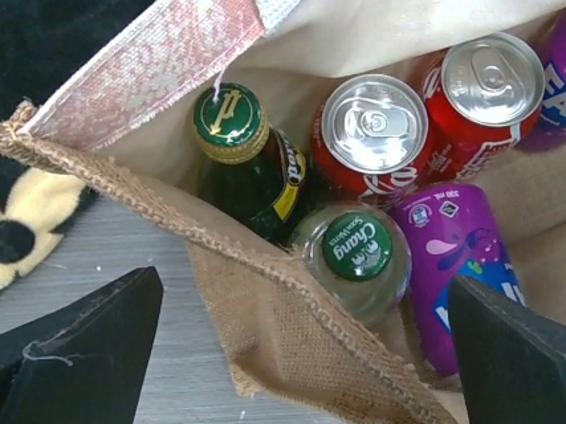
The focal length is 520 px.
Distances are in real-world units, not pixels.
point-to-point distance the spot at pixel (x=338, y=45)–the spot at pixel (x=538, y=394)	16.5 cm
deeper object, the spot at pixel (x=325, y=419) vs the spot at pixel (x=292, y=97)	The spot at pixel (x=325, y=419)
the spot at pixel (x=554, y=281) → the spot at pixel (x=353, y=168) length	19.1 cm
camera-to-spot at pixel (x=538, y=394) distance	8.9 cm
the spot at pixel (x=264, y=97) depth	23.4 cm
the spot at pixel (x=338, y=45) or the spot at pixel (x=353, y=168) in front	The spot at pixel (x=338, y=45)
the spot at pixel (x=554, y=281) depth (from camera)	34.7 cm
